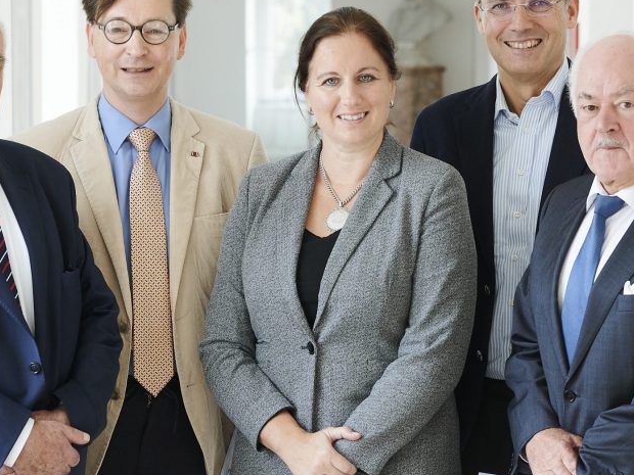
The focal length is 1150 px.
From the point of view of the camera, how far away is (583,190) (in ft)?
8.54

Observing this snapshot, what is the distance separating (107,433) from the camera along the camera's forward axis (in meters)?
2.89

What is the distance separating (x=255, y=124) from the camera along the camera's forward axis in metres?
17.5

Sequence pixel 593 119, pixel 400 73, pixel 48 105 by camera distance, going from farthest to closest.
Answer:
1. pixel 48 105
2. pixel 400 73
3. pixel 593 119

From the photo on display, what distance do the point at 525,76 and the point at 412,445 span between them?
40.9 inches

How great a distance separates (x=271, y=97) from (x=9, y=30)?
11.2 m

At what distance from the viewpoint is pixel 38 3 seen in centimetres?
792

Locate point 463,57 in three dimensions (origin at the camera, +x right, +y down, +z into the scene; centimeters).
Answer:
(192, -236, 1500)

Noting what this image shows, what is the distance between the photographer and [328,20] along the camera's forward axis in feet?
9.20

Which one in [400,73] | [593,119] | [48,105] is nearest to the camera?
[593,119]

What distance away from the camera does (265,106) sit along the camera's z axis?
694 inches

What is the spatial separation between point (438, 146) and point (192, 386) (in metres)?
0.92

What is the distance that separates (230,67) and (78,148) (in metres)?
12.7

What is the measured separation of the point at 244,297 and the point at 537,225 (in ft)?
2.52

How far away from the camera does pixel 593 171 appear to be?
8.12 ft

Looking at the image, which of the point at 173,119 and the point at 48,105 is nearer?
the point at 173,119

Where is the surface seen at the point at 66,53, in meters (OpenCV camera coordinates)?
(-1.81, -1.33, 8.44)

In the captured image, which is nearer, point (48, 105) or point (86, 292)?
point (86, 292)

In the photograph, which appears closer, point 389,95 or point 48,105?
point 389,95

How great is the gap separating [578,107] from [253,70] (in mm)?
16011

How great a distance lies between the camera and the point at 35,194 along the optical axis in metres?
2.66

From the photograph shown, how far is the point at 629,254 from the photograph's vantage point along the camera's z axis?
2.37m

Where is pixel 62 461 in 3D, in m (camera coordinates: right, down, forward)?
(-0.55, 0.48, 2.52)
